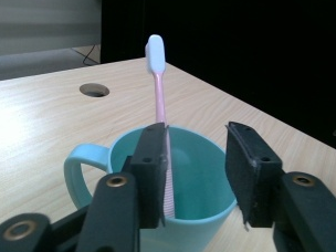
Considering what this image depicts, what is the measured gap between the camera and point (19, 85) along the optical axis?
36.6cm

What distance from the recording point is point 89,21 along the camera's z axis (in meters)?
1.578

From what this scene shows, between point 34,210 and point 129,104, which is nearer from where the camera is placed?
point 34,210

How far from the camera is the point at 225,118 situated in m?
0.435

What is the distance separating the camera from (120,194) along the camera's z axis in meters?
0.067

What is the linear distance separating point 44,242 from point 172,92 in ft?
1.416

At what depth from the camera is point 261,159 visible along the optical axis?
0.216ft

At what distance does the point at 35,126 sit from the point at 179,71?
0.366m

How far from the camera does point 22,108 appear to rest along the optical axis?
324 millimetres

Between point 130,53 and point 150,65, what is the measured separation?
3.966ft

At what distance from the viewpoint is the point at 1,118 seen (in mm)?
298

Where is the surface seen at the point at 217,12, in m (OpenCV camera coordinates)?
(0.191, -0.439, 0.924)

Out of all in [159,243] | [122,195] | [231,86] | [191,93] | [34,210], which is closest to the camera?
[122,195]

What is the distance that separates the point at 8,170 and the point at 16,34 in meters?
1.332

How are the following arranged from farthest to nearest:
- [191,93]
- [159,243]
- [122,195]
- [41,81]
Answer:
[191,93]
[41,81]
[159,243]
[122,195]

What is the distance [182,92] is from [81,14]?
1.322 m

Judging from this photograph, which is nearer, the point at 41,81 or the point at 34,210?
the point at 34,210

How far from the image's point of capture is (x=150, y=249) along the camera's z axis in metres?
0.138

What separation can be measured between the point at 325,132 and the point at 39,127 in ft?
2.830

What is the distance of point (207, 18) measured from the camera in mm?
957

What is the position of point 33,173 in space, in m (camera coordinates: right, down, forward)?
(-0.135, 0.047, 0.244)

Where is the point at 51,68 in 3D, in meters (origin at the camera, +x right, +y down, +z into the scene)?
(-0.833, -0.407, 1.731)

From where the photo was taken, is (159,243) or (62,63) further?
(62,63)
